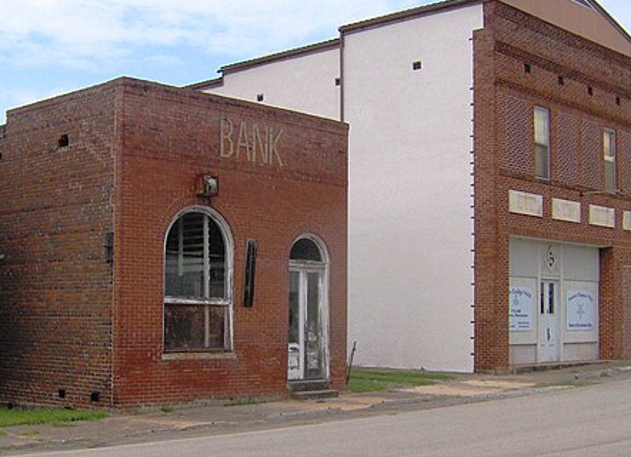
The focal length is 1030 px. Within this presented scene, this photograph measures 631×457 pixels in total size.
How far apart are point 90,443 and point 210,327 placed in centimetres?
493

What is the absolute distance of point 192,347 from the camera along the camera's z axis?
60.3 feet

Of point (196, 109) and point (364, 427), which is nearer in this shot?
point (364, 427)

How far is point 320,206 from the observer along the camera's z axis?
20.7 metres

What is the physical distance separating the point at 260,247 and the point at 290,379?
2.76m

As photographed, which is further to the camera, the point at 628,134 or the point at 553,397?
the point at 628,134

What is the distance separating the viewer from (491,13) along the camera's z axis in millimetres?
25914

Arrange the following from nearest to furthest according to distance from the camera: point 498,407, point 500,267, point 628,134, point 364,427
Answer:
point 364,427 < point 498,407 < point 500,267 < point 628,134

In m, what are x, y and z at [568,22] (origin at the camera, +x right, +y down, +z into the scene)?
(7.14, -5.81, 28.98)

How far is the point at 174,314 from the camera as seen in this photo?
18.2 metres

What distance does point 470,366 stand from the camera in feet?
84.0

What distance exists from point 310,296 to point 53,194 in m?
5.41

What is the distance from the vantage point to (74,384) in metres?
17.9

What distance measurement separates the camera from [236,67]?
33615 mm

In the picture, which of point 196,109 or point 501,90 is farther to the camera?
point 501,90

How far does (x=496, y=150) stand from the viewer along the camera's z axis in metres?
25.8

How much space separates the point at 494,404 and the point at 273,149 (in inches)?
250

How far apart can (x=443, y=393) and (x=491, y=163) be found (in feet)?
23.7

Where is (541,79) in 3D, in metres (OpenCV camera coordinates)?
(6.08, -4.01, 27.61)

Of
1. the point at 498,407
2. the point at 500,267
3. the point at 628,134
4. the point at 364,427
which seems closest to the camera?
the point at 364,427

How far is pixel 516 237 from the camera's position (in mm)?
26849

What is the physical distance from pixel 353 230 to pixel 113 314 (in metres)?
12.5

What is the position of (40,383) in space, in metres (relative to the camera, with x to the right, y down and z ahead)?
(-5.02, 2.83, 18.70)
